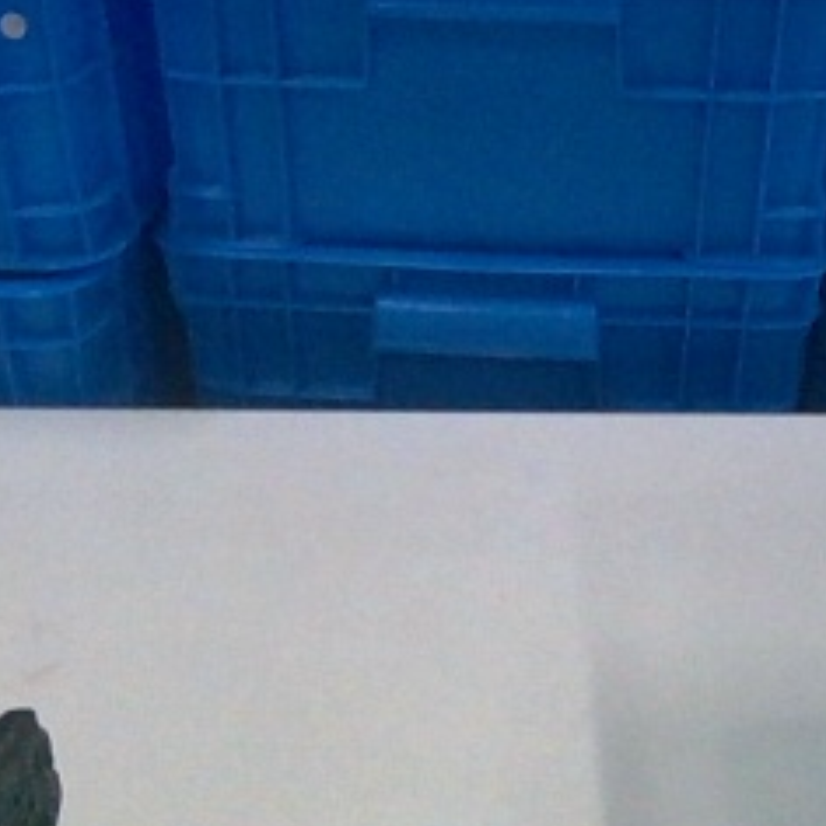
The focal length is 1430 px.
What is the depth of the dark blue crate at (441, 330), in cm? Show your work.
True size ≈ 29.3 cm
Edge pixels: (188, 322), (807, 343)
Size in pixels = √((807 − 188)² + (343 − 322)²) = 619 px
Distance = focal length × true size ÷ size in pixels = 1430 × 29.3 ÷ 619 = 67.7 cm
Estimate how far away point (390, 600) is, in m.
0.52
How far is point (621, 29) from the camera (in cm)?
58.9
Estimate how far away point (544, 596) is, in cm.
51.8
